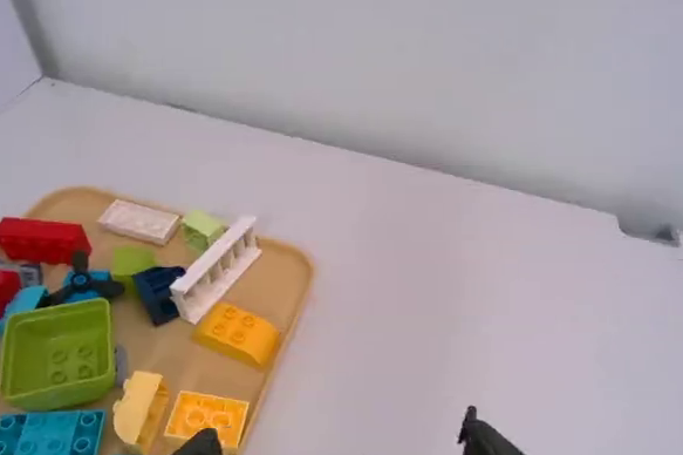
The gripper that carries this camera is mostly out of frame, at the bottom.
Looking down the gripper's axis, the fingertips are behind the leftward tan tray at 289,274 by 30.2 centimetres.
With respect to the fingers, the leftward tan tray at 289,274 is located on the left.
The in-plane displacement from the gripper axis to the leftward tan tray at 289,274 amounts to 4.6 centimetres to the left and 10.2 centimetres down.
